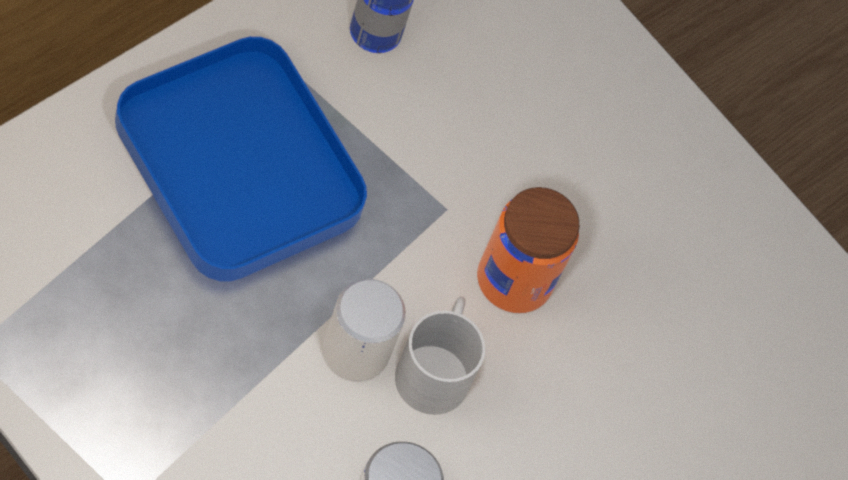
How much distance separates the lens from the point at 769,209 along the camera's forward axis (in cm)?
291.3

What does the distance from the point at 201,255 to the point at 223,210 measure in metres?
0.08

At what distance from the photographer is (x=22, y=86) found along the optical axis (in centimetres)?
344.2

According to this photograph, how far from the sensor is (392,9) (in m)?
2.82

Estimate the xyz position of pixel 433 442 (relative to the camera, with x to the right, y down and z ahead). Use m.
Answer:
(0.010, 0.217, 2.711)

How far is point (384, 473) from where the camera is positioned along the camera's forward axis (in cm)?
264.7

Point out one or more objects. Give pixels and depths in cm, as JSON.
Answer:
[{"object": "mug", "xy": [440, 361], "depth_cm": 275.0}, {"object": "can", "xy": [364, 329], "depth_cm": 263.4}]

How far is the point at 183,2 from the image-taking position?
3580 millimetres

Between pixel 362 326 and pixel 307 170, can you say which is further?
pixel 307 170

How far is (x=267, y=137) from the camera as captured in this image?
283.7 cm

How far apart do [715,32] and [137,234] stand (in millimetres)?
1611

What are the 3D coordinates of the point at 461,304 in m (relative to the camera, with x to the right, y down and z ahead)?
(0.040, 0.069, 2.701)

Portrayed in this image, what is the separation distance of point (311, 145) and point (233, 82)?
0.12 meters

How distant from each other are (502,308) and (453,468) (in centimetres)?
19.7

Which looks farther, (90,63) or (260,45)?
(90,63)

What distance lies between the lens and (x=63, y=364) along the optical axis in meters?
2.68

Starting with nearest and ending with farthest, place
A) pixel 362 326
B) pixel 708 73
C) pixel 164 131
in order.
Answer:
pixel 362 326 → pixel 164 131 → pixel 708 73

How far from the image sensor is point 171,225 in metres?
2.77
